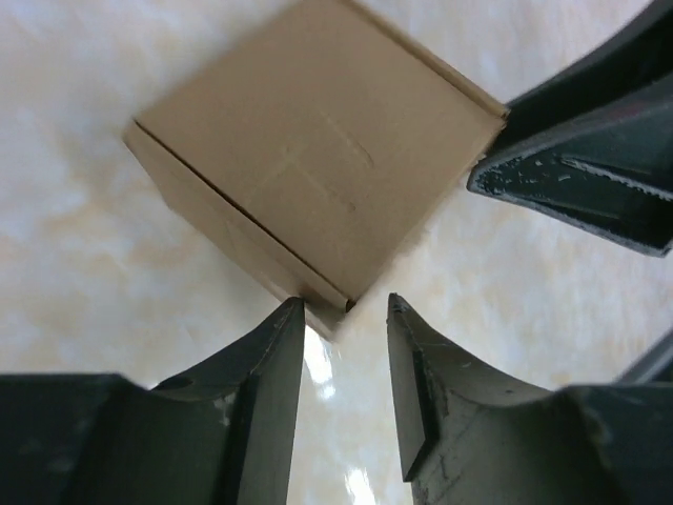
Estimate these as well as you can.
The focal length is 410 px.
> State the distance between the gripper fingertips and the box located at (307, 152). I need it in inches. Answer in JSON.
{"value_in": 2.2}
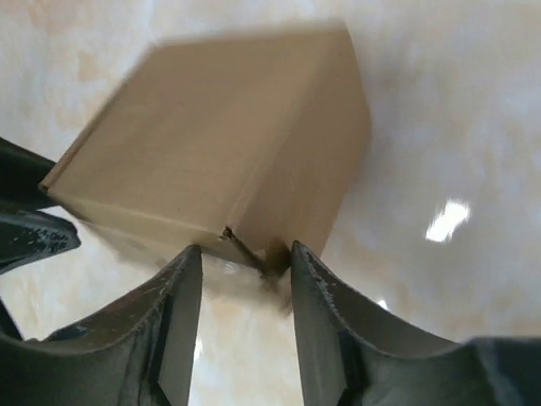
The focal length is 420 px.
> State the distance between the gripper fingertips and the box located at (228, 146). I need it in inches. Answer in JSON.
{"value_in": 1.5}
